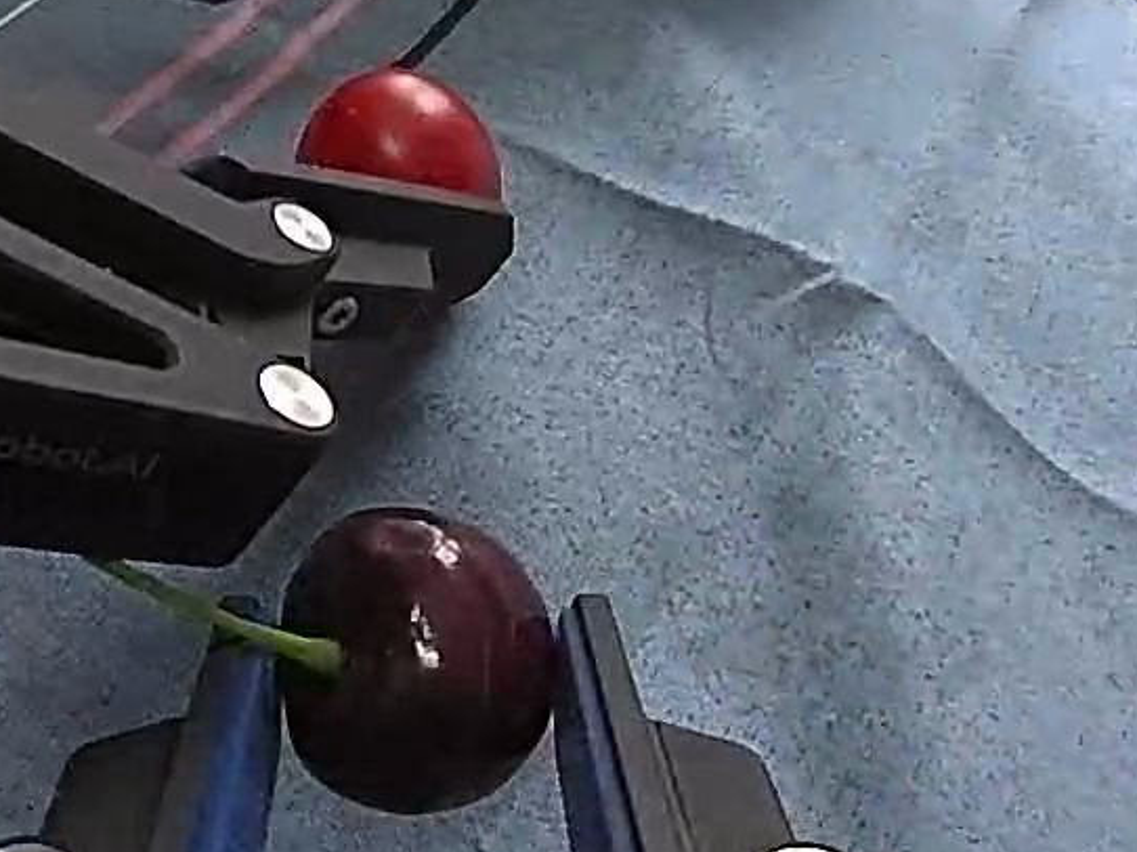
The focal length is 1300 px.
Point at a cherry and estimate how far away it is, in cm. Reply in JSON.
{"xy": [428, 712], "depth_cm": 11.0}
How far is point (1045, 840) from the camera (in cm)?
13.3
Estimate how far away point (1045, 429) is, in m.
0.176
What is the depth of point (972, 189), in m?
0.209
